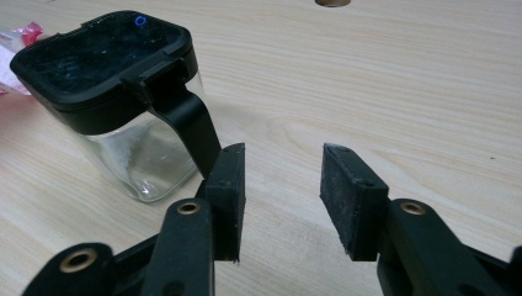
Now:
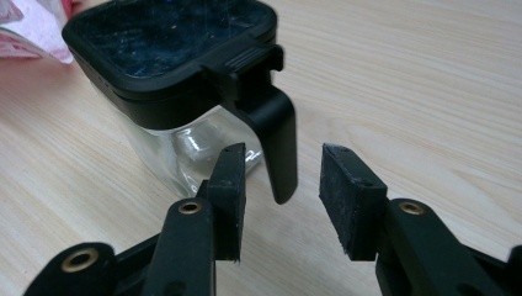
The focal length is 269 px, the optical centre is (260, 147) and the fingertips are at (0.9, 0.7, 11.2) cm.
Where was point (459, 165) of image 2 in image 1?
[379, 146]
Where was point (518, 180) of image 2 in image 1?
[428, 153]
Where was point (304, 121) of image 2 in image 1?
[246, 124]
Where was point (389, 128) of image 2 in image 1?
[320, 122]
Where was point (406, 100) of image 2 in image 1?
[336, 97]
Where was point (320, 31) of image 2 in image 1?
[263, 45]
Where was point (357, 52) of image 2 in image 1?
[295, 60]
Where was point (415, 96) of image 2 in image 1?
[344, 93]
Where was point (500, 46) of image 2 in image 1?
[417, 44]
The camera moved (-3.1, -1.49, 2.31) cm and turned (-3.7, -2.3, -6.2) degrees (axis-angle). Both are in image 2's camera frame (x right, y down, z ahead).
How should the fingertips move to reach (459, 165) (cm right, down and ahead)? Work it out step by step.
In image 1: (379, 146)
Lens distortion: small
Corrected for the turn = (379, 146) rotated by (3.7, 2.3, 6.2) degrees = (393, 142)
Shift in x = 393 - 459 = -66 px
Pixels from centre = 393 - 260 = 133 px
Depth = (focal length * move right - pixels from centre * move ahead) / shift = (269 * (-3.1) - 133 * 2.31) / (-66) = (-833.9 - 307.23) / (-66) = -1141.13 / (-66) = 17.3 cm
Right of the camera: about 13.0 cm
Down from the camera: about 1.2 cm
From the fingertips = (right, down, depth) - fingertips = (13.0, 1.2, 17.3) - (0.9, 0.7, 11.2) = (12.1, 0.5, 6.1) cm
Between the fingers? no
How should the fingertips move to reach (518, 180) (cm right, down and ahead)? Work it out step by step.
In image 1: (428, 153)
Lens distortion: small
Corrected for the turn = (428, 153) rotated by (3.7, 2.3, 6.2) degrees = (442, 155)
Shift in x = 442 - 518 = -76 px
Pixels from centre = 442 - 260 = 182 px
Depth = (focal length * move right - pixels from centre * move ahead) / shift = (269 * (-3.1) - 182 * 2.31) / (-76) = (-833.9 - 420.42) / (-76) = -1254.32 / (-76) = 16.5 cm
Right of the camera: about 16.0 cm
Down from the camera: about 2.0 cm
From the fingertips = (right, down, depth) - fingertips = (16.0, 2.0, 16.5) - (0.9, 0.7, 11.2) = (15.1, 1.3, 5.3) cm
Between the fingers? no
